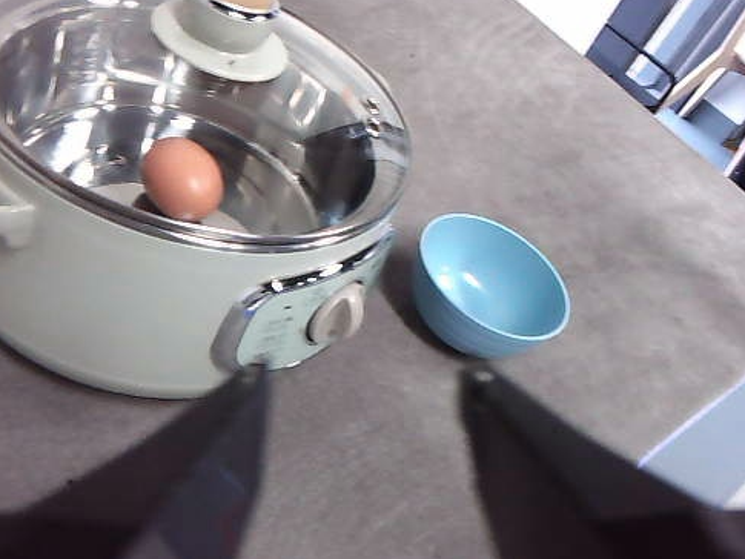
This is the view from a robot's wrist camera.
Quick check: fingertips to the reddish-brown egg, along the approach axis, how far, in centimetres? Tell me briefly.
About 26.3 cm.
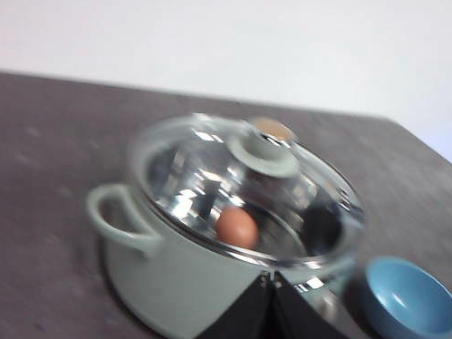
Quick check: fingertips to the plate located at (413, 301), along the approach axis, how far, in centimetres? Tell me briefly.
About 32.6 cm.
